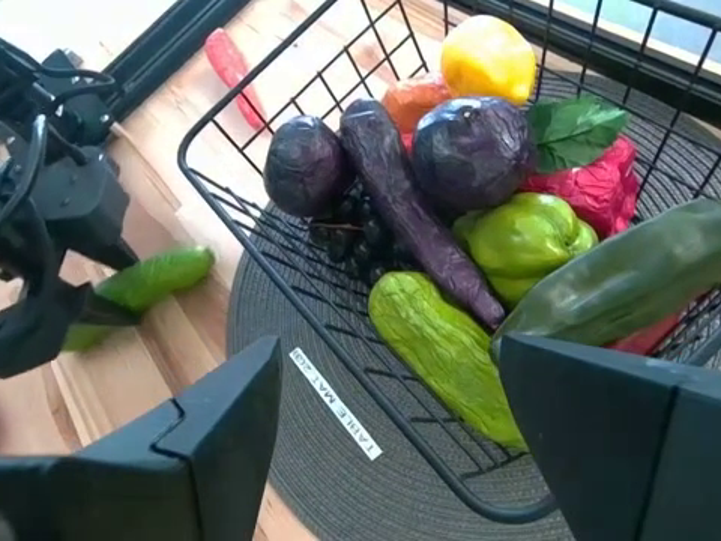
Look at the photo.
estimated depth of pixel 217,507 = 2.6 in
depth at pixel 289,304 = 14.8 in
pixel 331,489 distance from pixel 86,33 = 26.7 in
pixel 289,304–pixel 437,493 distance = 6.7 in
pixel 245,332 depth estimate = 14.9 in
